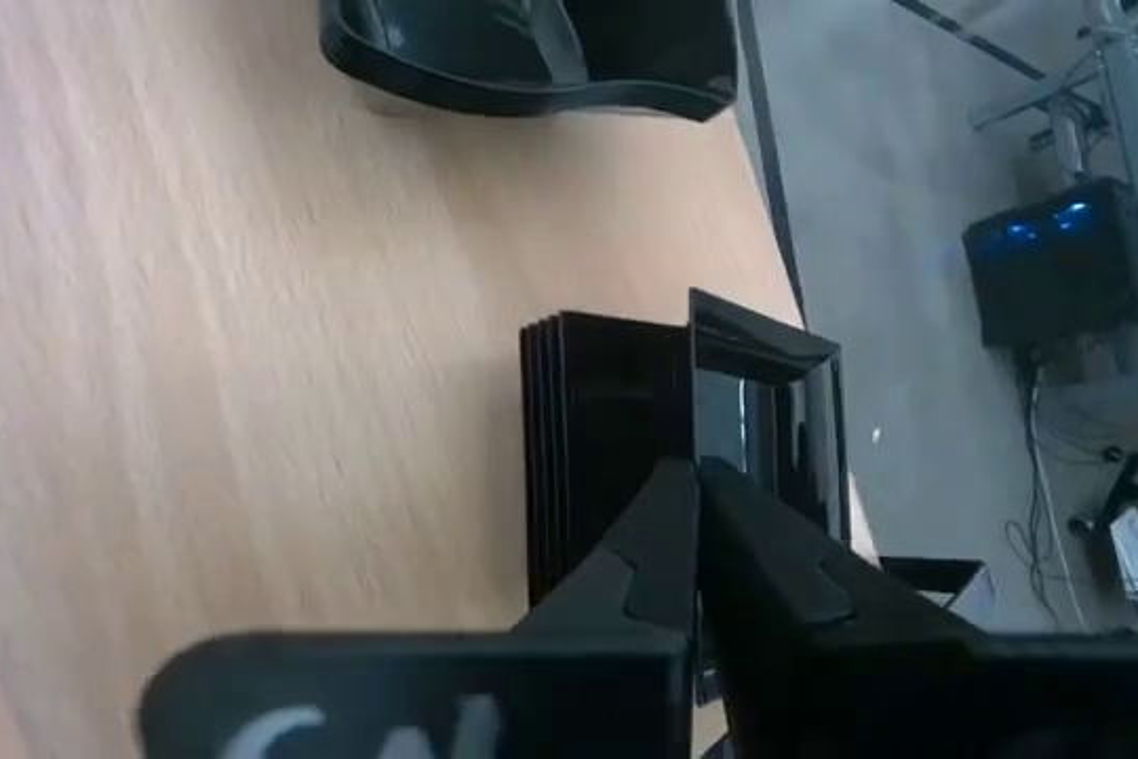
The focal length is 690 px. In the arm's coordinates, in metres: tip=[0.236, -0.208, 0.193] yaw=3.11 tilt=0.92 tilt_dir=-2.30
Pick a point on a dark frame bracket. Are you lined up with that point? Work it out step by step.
Dark frame bracket: at (610, 431)
Where the gripper would land if lowered straight down: (526, 514)
Offset right in the picture ≈ 0.003 m
Offset up in the picture ≈ 0.014 m
Picture right, in the arm's axes = (cos(yaw), sin(yaw)) = (cos(3.11), sin(3.11)) = (-1.000, 0.032)
Picture up, in the arm's axes = (-sin(yaw), cos(yaw)) = (-0.032, -1.000)
Move = offset right × picture right + offset up × picture up = 0.003 × (-1.000, 0.032) + 0.014 × (-0.032, -1.000) = (-0.003, -0.014) m
New position = tip + move = (0.236, -0.208) + (-0.003, -0.014) = (0.233, -0.222) m
Distance to move = √((-0.003)² + (-0.014)²) = 0.014 m
Lined up (within 0.02 m)? 0.014 < 0.02, so yes
